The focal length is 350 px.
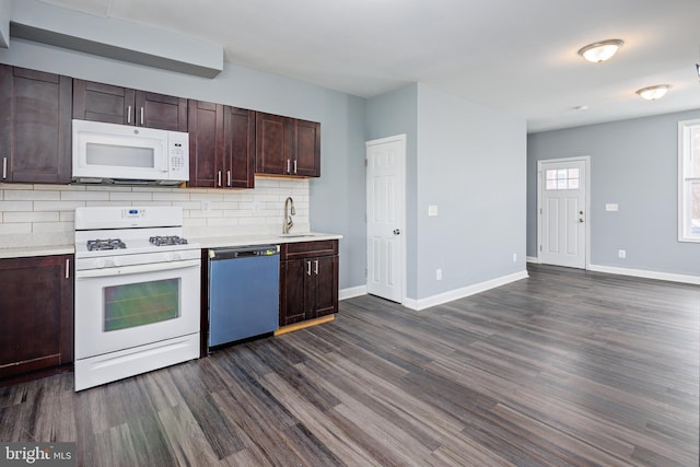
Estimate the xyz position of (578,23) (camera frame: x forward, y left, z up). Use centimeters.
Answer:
(288, -185, 171)

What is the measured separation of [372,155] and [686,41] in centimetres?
324

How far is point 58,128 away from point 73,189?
1.75 ft

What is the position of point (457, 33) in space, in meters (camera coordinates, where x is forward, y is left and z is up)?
(3.05, -0.93, 1.72)

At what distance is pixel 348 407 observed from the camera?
7.27 ft

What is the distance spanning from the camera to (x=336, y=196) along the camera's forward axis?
4629 millimetres

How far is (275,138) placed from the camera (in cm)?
366

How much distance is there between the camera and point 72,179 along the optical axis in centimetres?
270

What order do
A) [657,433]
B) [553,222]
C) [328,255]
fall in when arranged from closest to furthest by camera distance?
[657,433] → [328,255] → [553,222]

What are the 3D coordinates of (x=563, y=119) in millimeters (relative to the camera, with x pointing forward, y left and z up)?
(6191, -3737, 1988)

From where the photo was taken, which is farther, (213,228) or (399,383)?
(213,228)

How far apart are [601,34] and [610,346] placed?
272 cm

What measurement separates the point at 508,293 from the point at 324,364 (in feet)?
10.8

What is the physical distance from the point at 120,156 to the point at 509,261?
5395 millimetres

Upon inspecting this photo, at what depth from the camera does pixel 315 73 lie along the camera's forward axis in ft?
13.2

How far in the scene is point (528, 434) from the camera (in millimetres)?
1947

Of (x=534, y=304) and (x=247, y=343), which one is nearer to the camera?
(x=247, y=343)

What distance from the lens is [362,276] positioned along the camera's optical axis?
16.0ft

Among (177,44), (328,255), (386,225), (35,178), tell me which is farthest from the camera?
(386,225)

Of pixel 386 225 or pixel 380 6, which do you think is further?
pixel 386 225

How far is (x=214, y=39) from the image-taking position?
3184 millimetres

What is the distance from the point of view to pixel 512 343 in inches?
126

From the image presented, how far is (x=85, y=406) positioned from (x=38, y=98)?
212 centimetres
